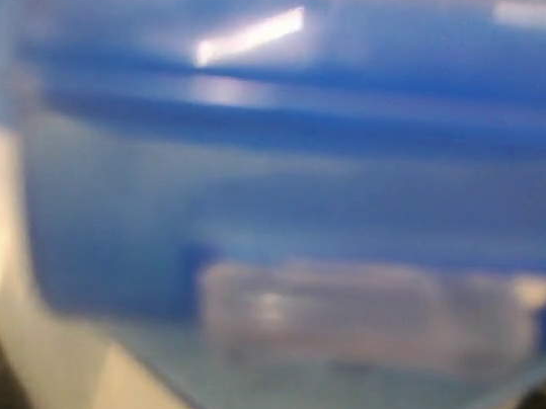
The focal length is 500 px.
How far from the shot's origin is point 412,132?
24.6cm

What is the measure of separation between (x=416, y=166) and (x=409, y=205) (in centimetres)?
2.1

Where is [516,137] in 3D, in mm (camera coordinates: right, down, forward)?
(120, -33, 251)

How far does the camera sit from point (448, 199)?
232mm

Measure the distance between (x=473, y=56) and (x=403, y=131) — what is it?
59 mm

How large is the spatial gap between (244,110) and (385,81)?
0.247 ft

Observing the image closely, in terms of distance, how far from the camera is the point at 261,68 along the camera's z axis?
0.825ft

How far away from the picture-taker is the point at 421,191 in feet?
0.763

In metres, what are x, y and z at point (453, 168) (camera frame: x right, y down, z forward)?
(0.085, -0.017, 0.240)

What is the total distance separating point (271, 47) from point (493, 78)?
0.377 feet

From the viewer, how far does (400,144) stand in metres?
0.243

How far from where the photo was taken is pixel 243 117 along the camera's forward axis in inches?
9.37

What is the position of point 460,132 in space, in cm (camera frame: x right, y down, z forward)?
(9.2, -3.6, 24.9)

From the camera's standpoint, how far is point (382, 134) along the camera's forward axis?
0.244 meters

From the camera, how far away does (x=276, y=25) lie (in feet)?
0.837

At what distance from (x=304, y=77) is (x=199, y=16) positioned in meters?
0.063

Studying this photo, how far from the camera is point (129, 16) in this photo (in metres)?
0.249
